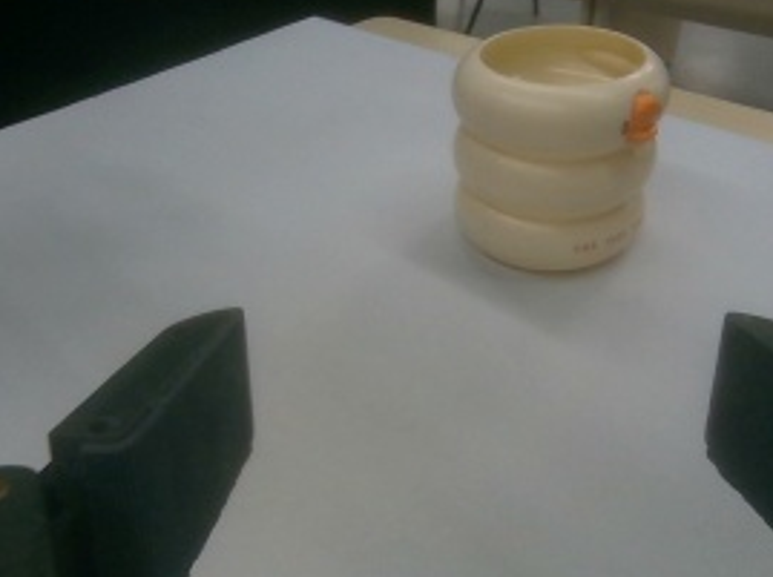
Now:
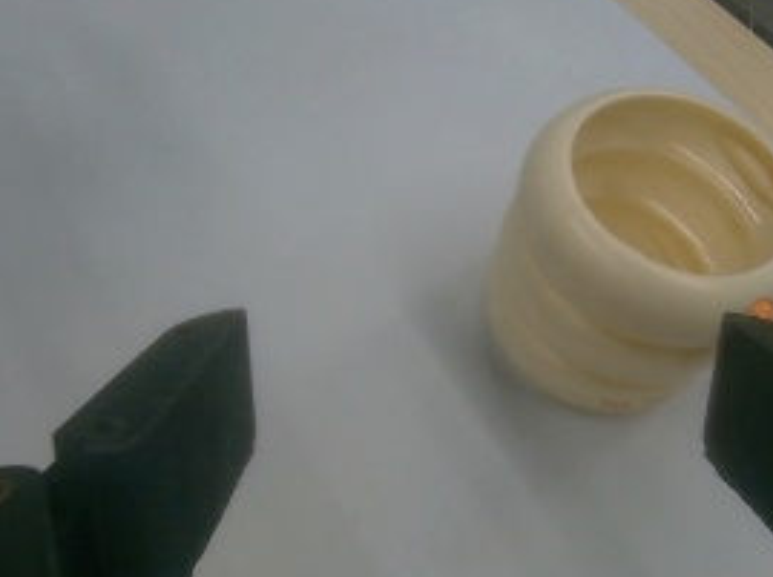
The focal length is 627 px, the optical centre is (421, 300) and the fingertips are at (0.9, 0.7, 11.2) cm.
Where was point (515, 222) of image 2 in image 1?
[460, 138]
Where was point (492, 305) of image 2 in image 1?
[465, 219]
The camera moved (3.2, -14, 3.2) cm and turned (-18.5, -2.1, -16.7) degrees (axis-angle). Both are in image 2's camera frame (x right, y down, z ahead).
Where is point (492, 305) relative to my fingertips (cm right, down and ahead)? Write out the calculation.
Same point in image 1: (465, 219)
Lens distortion: small
Corrected for the turn = (465, 219) rotated by (18.5, 2.1, 16.7) degrees = (549, 21)
Disparity in y = 21 - 305 = -284 px
Pixels from centre = 21 - 300 = -279 px
Depth = (focal length × move down - pixels from centre × move ahead) / disparity = (627 × (-14) - (-279) × 3.2) / (-284) = (-8778 - (-892.8)) / (-284) = -7885.2 / (-284) = 27.8 cm
Right of the camera = (x - centre x) × depth / focal length = (492 - 421) × 27.8 / 627 = 3.1 cm
Down from the camera = (y - centre y) × depth / focal length = (305 - 300) × 27.8 / 627 = 0.2 cm
Offset = (right, down, depth) - fingertips = (3.1, 0.2, 27.8) - (0.9, 0.7, 11.2) = (2.2, -0.5, 16.6) cm
Would closing now pinch that exact spot? no
